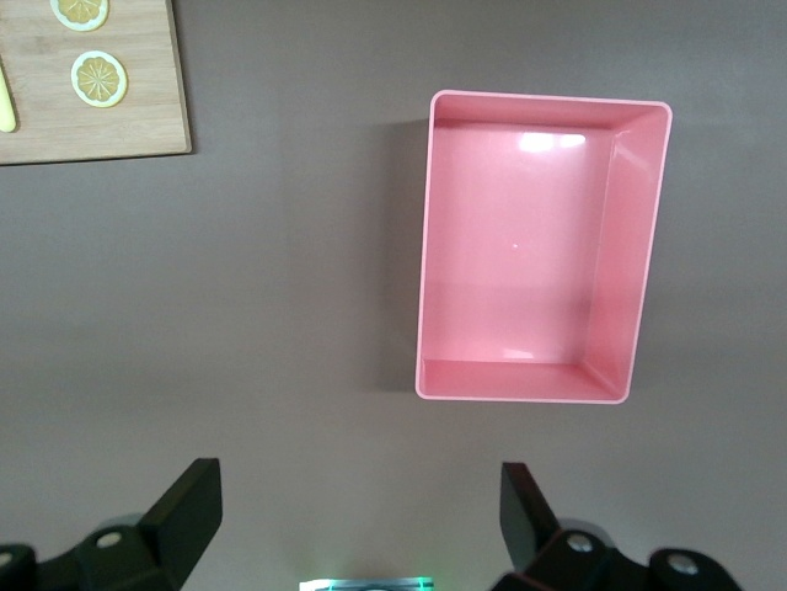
Relative to the camera, the pink bin sits at a depth of 21.4 in.
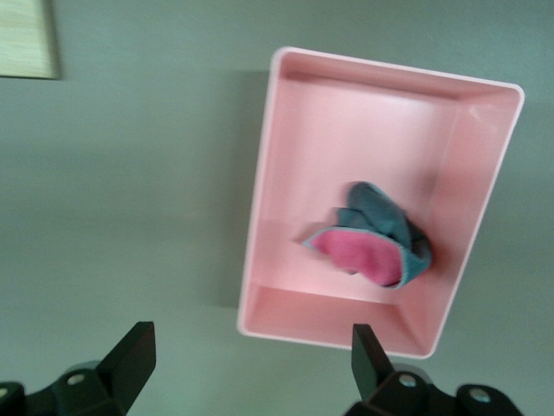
Relative to the camera, the cloth sits at a depth of 16.1 in.
